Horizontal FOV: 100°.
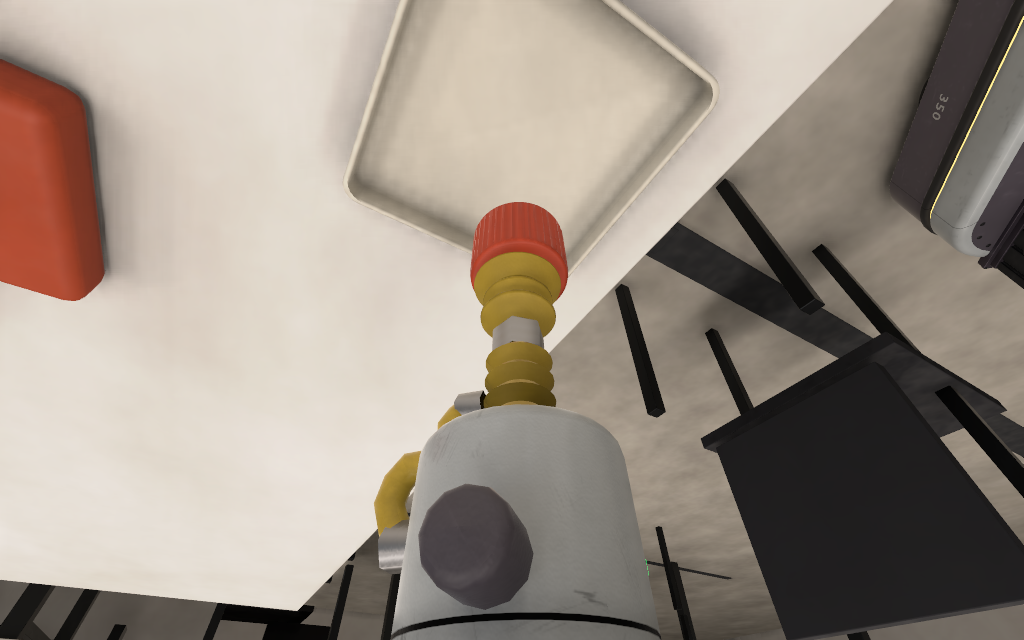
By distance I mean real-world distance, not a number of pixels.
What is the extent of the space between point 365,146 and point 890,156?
4.153 ft

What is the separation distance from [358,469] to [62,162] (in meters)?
0.364

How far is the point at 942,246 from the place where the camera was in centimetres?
117.4

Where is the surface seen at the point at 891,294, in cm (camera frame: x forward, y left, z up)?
(129.8, -114.8, 7.7)

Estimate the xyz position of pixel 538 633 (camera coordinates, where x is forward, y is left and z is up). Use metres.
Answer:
(0.050, -0.003, -0.036)

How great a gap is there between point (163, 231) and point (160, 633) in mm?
4970

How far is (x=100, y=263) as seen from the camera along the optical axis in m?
0.261

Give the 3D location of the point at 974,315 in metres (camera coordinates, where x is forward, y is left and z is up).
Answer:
(1.362, -1.469, 0.014)

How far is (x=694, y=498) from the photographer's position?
2.356 m

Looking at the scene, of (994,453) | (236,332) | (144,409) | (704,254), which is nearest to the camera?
(236,332)

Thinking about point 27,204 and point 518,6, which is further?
point 27,204

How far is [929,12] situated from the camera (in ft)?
2.623

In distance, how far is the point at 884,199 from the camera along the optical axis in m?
1.072

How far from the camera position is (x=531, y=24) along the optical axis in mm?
177

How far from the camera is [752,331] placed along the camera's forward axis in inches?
55.56

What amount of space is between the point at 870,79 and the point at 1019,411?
182.0 cm

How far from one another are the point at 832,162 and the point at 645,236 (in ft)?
3.451

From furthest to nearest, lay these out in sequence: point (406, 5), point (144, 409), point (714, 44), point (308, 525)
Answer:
point (308, 525), point (144, 409), point (714, 44), point (406, 5)

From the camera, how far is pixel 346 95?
20.2 centimetres

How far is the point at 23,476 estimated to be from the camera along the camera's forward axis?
48.1 centimetres

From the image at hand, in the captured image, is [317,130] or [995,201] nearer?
[317,130]

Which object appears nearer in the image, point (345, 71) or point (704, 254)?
point (345, 71)

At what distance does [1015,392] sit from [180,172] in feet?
8.486
